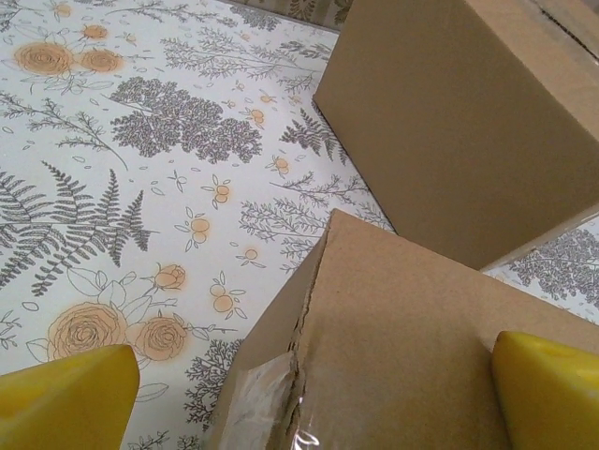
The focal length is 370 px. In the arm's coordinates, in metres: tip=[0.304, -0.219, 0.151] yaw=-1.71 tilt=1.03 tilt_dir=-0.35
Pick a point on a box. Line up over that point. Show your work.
Box: pixel (367, 355)
Spot straight below the gripper: (309, 359)
Gap right in the image: about 0.009 m
Gap up in the image: about -0.001 m
Image right, in the arm's axes = (cos(yaw), sin(yaw)) = (cos(-1.71), sin(-1.71)) = (-0.139, -0.990)
Image up, in the arm's axes = (-sin(yaw), cos(yaw)) = (0.990, -0.139)
Move = gap right * image right + gap up * image up = 0.009 * (-0.139, -0.990) + (-0.001) * (0.990, -0.139) = (-0.002, -0.009) m
Goal = tip + move = (0.304, -0.219) + (-0.002, -0.009) = (0.302, -0.228) m
Distance to move = sqrt((-0.002)^2 + (-0.009)^2) = 0.009 m
Already lined up (within 0.02 m)? 0.009 < 0.02, so yes
